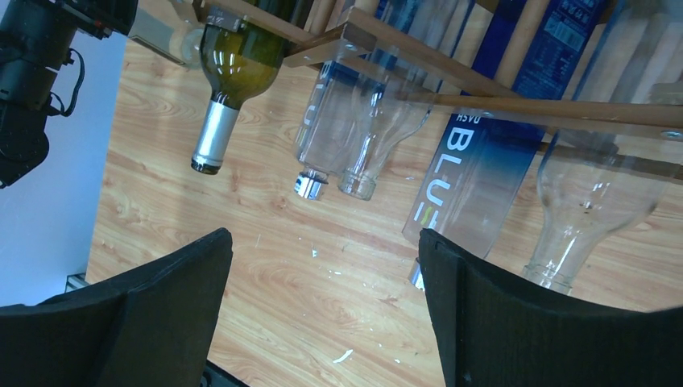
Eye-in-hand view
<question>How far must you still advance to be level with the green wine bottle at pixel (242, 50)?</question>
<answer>That'd be 20.7 centimeters.</answer>
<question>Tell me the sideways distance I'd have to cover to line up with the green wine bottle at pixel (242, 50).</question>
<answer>About 7.8 centimeters left.</answer>
